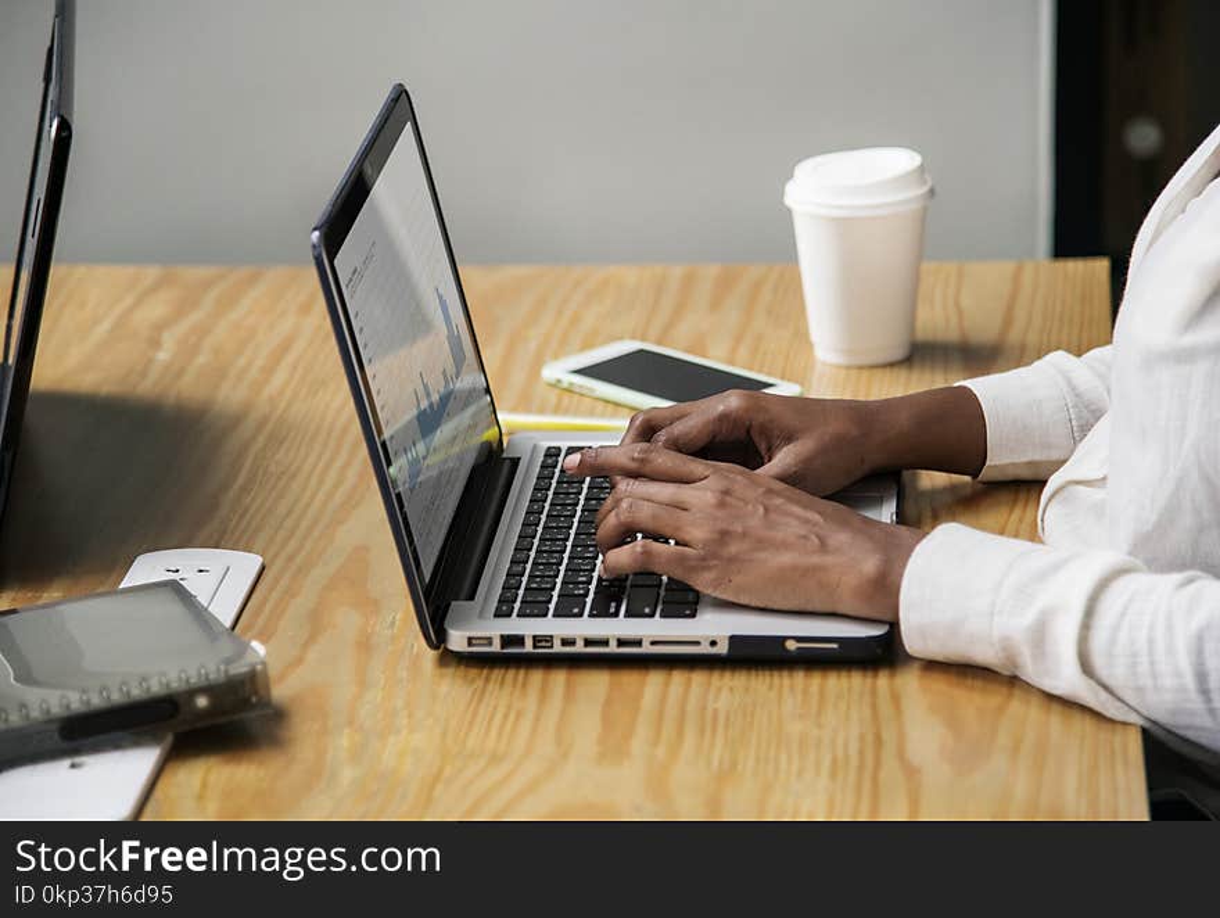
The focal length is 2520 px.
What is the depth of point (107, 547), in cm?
137.0
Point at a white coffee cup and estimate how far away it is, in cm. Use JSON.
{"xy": [861, 250], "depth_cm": 155.5}
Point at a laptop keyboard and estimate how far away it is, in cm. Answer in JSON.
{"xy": [577, 560], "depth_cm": 127.6}
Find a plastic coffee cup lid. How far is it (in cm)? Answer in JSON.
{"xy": [858, 182], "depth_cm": 153.9}
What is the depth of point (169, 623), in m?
1.202
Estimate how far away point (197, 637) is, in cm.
118.9
